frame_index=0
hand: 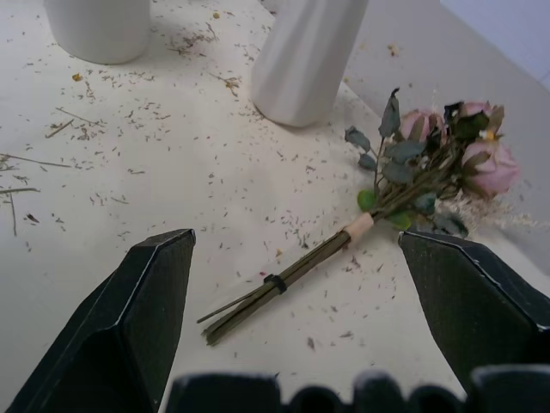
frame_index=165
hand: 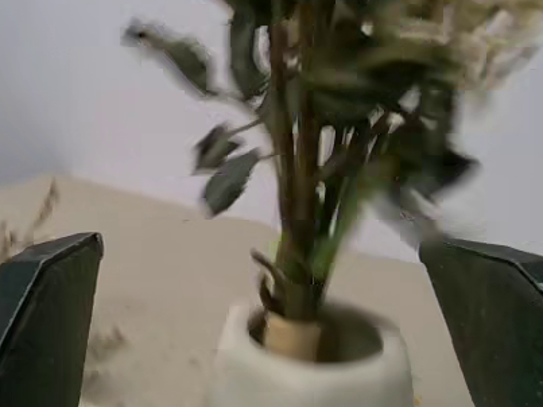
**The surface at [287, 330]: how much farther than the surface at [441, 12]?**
0.039m.

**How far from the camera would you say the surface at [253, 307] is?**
0.161m.

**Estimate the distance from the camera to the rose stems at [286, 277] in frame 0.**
0.233m.

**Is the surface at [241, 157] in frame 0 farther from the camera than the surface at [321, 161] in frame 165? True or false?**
True.

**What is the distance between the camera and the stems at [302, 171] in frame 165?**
0.140m.

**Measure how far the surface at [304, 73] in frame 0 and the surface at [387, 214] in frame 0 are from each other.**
0.139m.

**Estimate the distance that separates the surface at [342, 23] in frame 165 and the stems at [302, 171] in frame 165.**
0.038m.

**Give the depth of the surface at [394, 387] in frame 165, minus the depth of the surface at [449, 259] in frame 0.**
0.068m.

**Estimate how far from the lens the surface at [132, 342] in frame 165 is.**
0.398m.

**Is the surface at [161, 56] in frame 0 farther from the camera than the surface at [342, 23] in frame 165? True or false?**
True.

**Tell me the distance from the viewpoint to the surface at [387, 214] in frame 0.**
0.288m.

